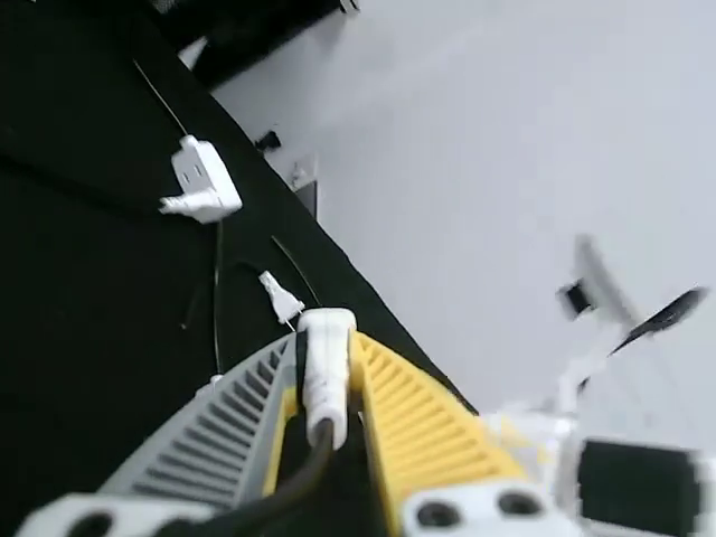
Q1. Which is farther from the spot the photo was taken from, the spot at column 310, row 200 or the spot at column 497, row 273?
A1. the spot at column 310, row 200

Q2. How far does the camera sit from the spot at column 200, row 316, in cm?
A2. roughly 32 cm

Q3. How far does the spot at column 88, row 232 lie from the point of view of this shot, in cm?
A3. roughly 27 cm

